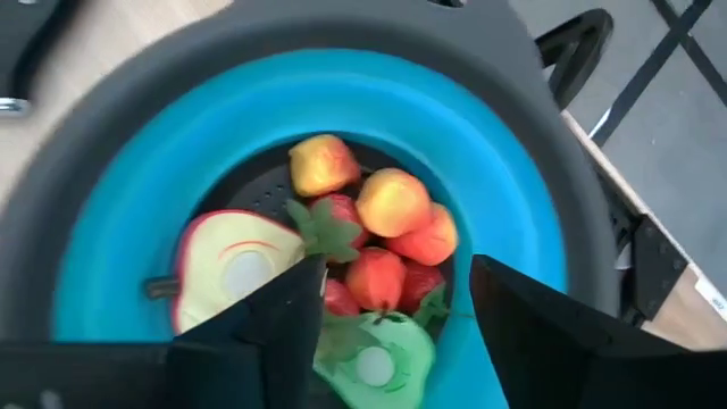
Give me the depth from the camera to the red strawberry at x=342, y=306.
Somewhere near 16.6 centimetres.
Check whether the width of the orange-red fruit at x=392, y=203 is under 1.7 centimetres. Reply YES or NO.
NO
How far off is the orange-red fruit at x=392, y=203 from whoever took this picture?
It's 15.7 centimetres away.
